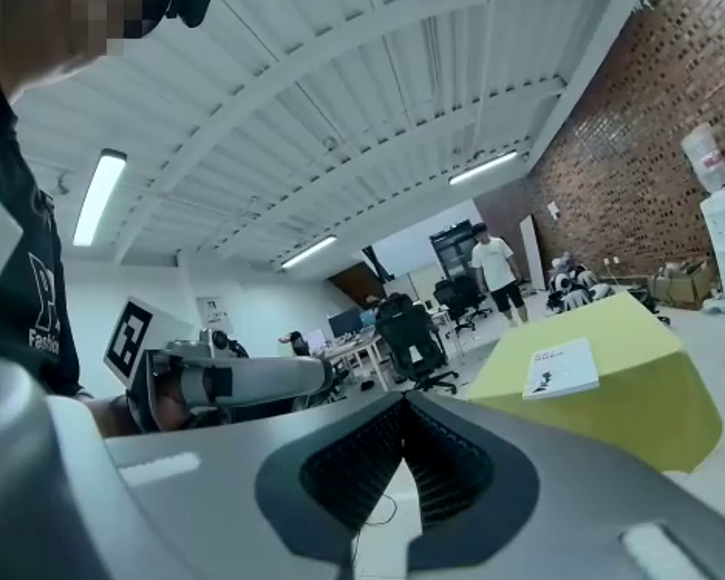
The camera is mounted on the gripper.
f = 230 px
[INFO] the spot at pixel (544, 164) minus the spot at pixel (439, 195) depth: -4 ft
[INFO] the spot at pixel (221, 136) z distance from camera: 5 ft
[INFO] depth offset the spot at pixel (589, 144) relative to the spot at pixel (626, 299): 4 ft
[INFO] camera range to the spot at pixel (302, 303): 17 ft
